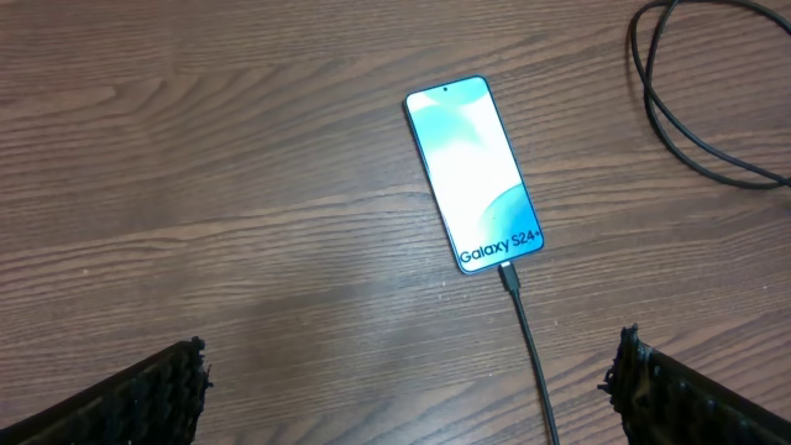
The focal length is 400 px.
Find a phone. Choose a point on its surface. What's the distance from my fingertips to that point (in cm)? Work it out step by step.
Where the fingertips would meet: at (392, 365), depth ≈ 9.5 cm
Phone: at (490, 218), depth ≈ 32.7 cm
Ahead = object depth - fingertip depth = 32.7 - 9.5 = 23.2 cm
Right of the fingertips ≈ 7.7 cm
Down from the fingertips ≈ -3.8 cm
Distance = √(ahead² + right² + down²) = √(23.2² + 7.7² + (-3.8)²) = 24.7 cm
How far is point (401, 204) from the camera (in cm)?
33.0
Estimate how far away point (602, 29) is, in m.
0.371
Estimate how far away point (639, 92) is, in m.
0.366
